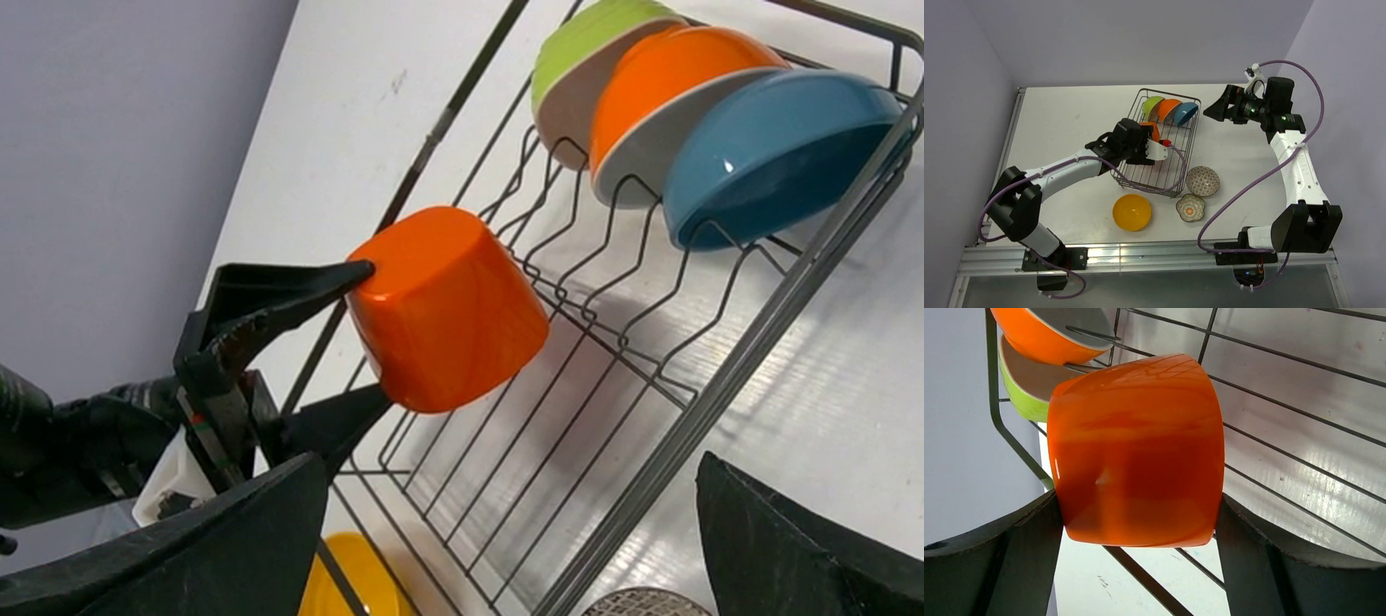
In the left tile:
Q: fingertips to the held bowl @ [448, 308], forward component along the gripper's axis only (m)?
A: The approach depth from the fingertips to the held bowl @ [448, 308] is about 0.171 meters.
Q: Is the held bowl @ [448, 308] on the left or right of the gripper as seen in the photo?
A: Relative to my fingers, the held bowl @ [448, 308] is on my left.
